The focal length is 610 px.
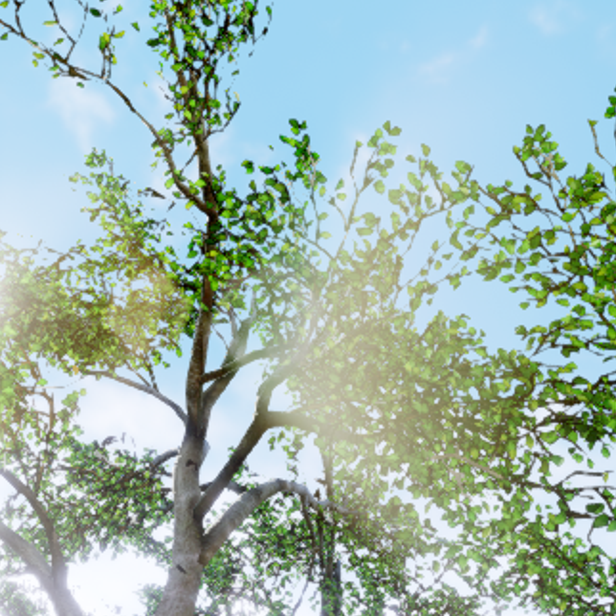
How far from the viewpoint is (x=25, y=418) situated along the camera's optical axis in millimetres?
9983

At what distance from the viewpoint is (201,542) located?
23.1ft

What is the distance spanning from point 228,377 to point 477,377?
415cm

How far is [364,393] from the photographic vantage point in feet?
22.8

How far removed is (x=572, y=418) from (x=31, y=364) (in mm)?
5442

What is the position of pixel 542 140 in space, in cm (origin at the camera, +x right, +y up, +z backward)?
(268, 196, -786)

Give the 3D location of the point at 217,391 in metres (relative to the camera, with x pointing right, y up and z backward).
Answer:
(-1.40, -1.26, -9.10)

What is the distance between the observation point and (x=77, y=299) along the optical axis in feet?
32.0

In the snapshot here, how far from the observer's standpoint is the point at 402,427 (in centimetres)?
768

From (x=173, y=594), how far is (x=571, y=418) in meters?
4.26

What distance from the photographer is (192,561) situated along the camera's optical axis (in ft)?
21.8

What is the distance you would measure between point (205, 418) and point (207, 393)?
1.41 ft

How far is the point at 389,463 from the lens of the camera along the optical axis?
649 cm

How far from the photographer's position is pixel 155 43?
6.38 metres

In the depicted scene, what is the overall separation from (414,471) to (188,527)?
2.93 m

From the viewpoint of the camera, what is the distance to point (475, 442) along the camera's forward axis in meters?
7.55

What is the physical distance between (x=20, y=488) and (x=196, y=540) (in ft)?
7.08

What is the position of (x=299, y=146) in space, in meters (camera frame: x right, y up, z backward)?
(-0.14, 1.79, -6.92)
